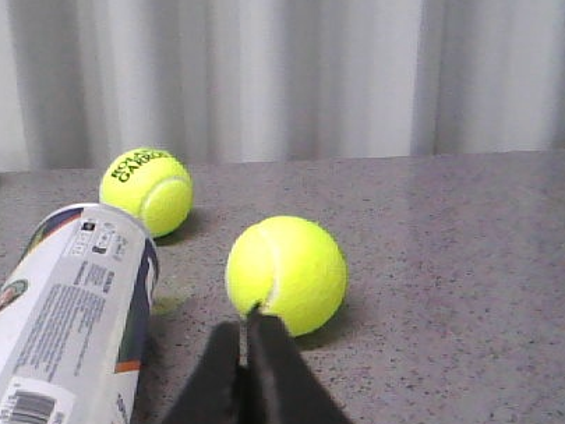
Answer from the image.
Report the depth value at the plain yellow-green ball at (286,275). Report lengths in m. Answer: 0.361 meters
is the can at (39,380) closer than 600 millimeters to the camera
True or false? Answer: True
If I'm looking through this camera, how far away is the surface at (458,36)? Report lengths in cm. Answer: 68.0 centimeters
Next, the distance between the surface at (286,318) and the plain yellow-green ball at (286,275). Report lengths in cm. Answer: 2.4 centimeters
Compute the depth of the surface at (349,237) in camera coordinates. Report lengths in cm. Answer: 51.3 centimeters
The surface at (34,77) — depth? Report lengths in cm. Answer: 63.8 centimeters
